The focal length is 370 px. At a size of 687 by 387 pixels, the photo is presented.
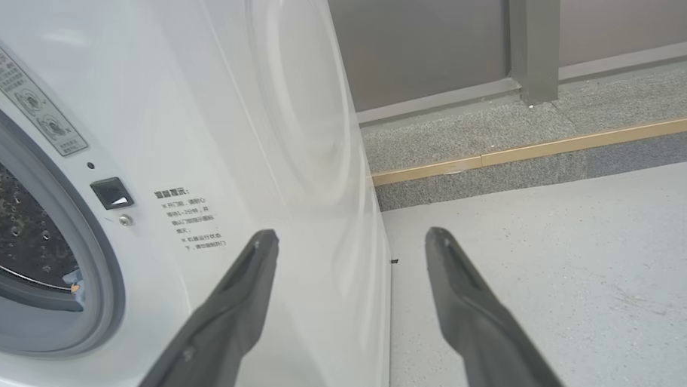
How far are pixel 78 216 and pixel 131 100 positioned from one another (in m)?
0.128

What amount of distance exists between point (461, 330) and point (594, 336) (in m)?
0.636

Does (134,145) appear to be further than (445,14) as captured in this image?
No

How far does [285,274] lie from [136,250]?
122 millimetres

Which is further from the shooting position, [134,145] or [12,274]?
[12,274]

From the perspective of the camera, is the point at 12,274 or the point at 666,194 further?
the point at 666,194

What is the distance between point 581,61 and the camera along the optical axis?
1.007 m

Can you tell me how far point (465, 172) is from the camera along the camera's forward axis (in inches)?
36.46

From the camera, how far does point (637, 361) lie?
20.39 inches

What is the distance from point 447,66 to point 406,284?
64.1cm

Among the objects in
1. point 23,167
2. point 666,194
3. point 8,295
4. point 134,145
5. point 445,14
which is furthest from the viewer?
point 445,14

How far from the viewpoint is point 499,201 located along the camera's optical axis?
2.988ft

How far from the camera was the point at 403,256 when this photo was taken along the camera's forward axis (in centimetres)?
83.9

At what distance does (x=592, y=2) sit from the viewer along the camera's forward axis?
922 mm

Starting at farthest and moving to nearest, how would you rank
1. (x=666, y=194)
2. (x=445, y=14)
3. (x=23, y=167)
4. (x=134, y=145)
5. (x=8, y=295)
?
(x=445, y=14) → (x=666, y=194) → (x=8, y=295) → (x=23, y=167) → (x=134, y=145)

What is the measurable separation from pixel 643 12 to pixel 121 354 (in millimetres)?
1318

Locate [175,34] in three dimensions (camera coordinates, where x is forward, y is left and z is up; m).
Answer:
(0.192, 0.088, 0.083)

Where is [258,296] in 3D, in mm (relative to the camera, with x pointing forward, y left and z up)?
(89, 20, -24)

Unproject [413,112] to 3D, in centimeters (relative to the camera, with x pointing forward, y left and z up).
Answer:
(109.6, -20.8, 24.0)

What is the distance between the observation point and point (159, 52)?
189 mm

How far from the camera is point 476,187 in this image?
942 millimetres

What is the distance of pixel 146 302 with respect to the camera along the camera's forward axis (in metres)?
0.327

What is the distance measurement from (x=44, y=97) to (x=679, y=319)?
81.6 centimetres
